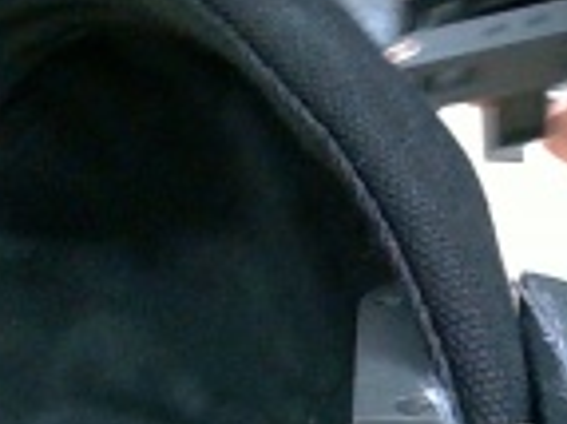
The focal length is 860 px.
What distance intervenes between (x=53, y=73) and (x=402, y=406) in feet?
0.411

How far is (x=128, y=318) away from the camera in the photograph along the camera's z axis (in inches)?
7.87

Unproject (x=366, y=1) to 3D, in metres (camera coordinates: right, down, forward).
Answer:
(0.129, -0.312, 1.311)

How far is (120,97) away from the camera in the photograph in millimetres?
183

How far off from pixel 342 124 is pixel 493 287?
23 mm

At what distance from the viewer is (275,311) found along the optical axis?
184 mm

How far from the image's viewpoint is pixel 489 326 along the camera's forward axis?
3.32 inches

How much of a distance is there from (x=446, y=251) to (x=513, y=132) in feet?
0.508

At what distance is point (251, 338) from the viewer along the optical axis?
187 mm

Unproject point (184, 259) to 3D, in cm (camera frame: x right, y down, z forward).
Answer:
(-2.1, 1.1, 19.3)

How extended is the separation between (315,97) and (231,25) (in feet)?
0.041

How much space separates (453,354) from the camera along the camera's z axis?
84 mm

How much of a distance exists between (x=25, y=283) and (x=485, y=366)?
0.143m

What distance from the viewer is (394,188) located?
0.087 meters

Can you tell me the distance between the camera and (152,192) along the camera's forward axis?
0.192m

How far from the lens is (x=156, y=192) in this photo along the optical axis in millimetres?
191

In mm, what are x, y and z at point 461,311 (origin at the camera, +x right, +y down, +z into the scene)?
(18, 10, 84)

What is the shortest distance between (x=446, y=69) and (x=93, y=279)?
97 mm
